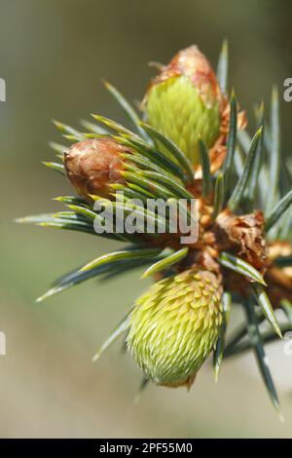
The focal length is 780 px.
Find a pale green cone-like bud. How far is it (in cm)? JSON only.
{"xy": [186, 102], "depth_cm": 13.1}
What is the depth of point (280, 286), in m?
0.144
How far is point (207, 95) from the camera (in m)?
0.132
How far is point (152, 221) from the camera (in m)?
0.121
